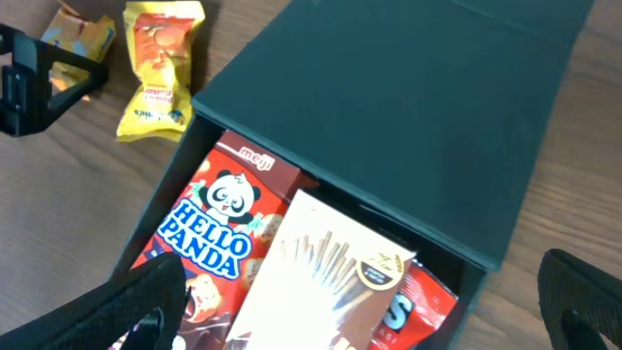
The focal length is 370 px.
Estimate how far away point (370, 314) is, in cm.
19.9
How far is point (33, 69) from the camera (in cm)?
24.0
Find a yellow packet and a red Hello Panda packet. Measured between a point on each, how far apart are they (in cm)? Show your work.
Yellow packet: pixel (161, 23), depth ≈ 29.5 cm
Red Hello Panda packet: pixel (221, 224), depth ≈ 22.0 cm
Gap across the image ≈ 16.7 cm
Depth gap = 29.5 - 22.0 = 7.5 cm
Total distance = √(gap across the image² + depth gap²) = √(16.7² + 7.5²) = 18.3 cm
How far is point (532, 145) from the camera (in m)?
0.22
